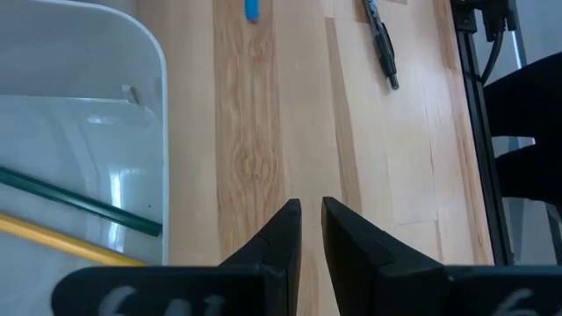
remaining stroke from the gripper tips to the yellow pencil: 1.1 inches.
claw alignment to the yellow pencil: Left 5.8 inches / down 1.0 inches.
